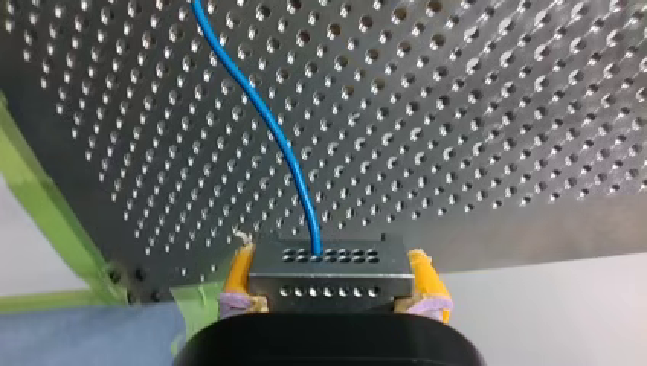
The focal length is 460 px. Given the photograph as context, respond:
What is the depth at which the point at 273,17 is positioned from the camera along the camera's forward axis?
11.20 inches

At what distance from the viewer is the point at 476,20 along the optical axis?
0.274 metres

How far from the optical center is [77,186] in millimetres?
382

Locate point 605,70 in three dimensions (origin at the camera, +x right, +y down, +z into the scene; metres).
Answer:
(0.172, -0.077, 0.283)

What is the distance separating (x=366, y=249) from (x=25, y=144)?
1.144 feet

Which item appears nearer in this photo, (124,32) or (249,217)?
(124,32)

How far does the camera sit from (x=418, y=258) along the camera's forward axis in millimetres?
131

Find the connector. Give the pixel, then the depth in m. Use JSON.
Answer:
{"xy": [328, 264], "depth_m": 0.115}

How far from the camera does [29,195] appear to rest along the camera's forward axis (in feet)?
1.292

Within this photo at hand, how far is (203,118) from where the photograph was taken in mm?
331

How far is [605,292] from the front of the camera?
0.393 meters

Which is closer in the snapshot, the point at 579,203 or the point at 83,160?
the point at 579,203

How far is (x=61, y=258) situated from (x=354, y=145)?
30.7 centimetres

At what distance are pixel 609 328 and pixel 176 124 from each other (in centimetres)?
41.6

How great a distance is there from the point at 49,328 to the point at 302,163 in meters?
0.415

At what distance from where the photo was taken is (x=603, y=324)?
41.7 cm

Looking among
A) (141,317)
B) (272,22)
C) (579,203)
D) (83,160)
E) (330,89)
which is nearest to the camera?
(272,22)

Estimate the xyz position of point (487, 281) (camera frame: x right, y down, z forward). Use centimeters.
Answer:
(14.1, 7.4, 40.1)
